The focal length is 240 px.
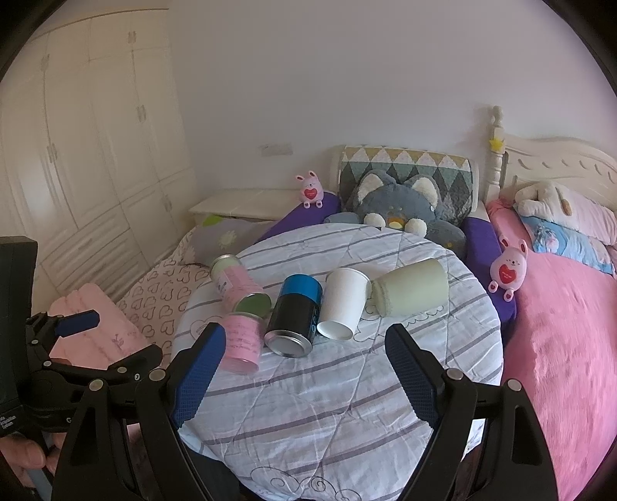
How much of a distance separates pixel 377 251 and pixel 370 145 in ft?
2.932

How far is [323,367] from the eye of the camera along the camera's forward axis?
0.294 metres

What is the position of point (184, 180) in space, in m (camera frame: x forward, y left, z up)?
(1.844, 1.065, 0.748)

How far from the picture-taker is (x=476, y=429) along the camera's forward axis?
0.181 meters

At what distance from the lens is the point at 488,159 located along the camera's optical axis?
846 mm

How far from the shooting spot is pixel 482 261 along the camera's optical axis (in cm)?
59.7

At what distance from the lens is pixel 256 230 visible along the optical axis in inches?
47.06

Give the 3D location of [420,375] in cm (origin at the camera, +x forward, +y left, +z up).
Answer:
(7.8, -4.5, -4.3)

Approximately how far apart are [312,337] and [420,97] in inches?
48.03

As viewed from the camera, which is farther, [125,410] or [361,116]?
[361,116]

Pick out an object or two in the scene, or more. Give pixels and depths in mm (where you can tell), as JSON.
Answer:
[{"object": "pink bed", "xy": [559, 347]}, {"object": "grey cat plush", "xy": [397, 208], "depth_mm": 918}]

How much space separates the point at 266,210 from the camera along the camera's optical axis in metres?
1.364

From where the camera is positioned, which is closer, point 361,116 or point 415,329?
point 415,329

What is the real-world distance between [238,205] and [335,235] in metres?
1.122

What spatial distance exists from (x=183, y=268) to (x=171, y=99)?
1507 mm

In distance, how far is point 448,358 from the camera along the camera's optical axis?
26.3cm

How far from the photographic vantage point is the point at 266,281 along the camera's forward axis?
450mm

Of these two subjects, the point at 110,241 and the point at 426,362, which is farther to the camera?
the point at 110,241
